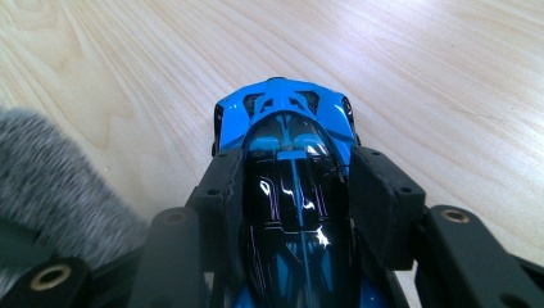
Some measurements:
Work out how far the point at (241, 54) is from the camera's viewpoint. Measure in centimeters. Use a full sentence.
The point at (241, 54) appears at a camera distance of 19.1 cm.
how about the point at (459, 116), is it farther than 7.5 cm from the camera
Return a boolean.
True
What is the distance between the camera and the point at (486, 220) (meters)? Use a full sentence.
Relative to the camera, the point at (486, 220) sits at a depth of 0.128 m.
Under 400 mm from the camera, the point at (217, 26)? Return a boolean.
True
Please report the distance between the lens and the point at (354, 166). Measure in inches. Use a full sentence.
Looking through the camera, the point at (354, 166) is about 3.4 in away.
